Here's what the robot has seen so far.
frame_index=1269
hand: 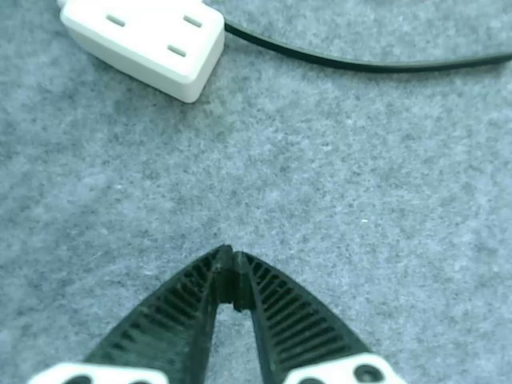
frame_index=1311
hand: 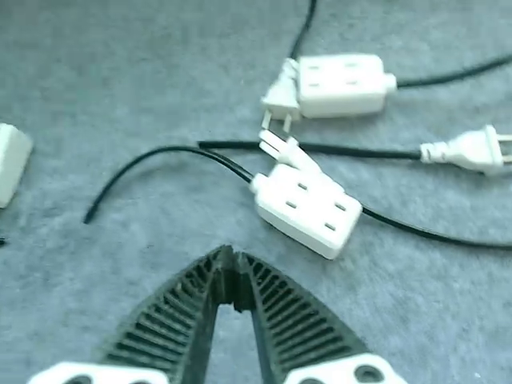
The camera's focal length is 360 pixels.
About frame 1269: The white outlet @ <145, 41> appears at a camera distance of 12.0 cm.
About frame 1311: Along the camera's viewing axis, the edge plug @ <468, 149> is 19.7 cm out.
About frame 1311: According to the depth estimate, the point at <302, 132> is 22.4 cm from the camera.
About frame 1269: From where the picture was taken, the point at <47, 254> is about 13.4 cm away.
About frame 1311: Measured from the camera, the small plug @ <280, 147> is 20.2 cm away.
